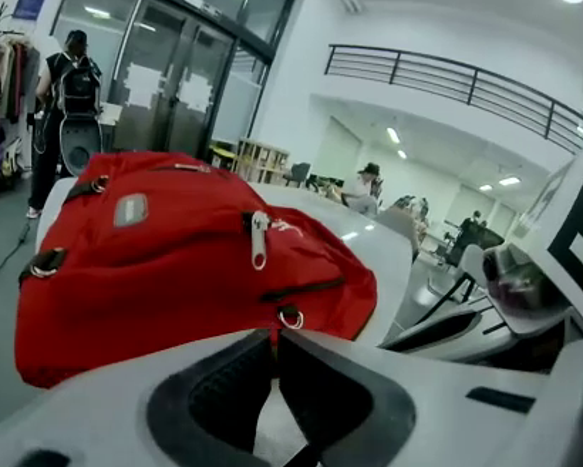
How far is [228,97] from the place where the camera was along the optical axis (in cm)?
333.4

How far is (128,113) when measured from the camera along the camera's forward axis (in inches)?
86.17

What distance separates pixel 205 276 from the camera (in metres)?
0.126

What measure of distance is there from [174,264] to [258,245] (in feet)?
0.187

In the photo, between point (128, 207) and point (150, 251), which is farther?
point (128, 207)

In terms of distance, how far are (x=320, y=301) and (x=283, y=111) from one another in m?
4.552

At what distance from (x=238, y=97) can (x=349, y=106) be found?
96.04 inches

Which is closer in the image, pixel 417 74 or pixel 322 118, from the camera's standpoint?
pixel 417 74

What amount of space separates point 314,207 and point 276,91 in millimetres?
3797

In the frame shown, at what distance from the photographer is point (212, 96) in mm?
3056

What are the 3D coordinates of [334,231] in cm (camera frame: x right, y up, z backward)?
(13.4, 0.6, -66.0)

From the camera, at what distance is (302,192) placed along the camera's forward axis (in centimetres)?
109.5

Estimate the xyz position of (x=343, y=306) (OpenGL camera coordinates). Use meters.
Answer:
(0.071, -0.099, -0.282)

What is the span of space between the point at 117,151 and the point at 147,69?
3.997ft

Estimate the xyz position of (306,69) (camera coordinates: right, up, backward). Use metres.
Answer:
(0.373, 3.479, -3.886)

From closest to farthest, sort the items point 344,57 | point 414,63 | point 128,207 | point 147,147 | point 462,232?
point 128,207 < point 462,232 < point 147,147 < point 414,63 < point 344,57

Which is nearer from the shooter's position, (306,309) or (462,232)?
(306,309)

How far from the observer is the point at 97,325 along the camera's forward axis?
0.089 meters

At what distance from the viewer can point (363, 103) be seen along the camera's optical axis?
12.697 feet

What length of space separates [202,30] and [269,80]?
5.224 ft

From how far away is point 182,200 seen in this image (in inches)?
5.69

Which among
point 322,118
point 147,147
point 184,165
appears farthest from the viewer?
point 322,118

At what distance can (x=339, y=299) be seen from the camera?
29.4 cm
